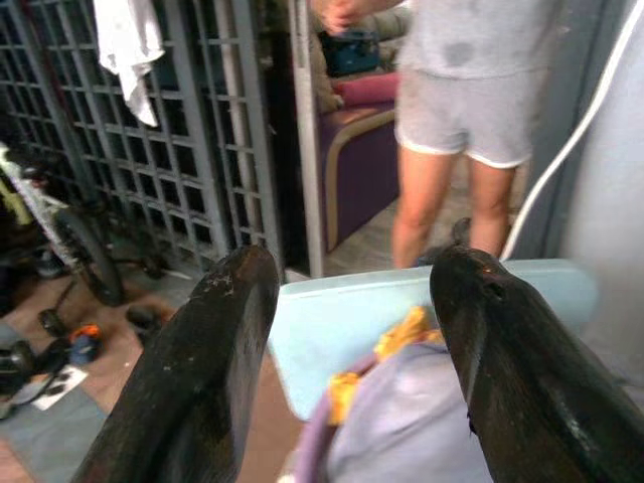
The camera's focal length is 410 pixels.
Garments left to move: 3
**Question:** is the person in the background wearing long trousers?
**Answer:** No, they're wearing shorts.

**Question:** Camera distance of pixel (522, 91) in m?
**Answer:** About 0.721 meters.

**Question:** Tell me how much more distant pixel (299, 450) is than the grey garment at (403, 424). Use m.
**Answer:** About 0.052 meters.

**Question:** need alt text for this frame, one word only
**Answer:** Laundry

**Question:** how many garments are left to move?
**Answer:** There are 3 garments left to move.

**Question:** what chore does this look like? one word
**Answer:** Laundry

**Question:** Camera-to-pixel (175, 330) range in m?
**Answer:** About 0.065 meters.

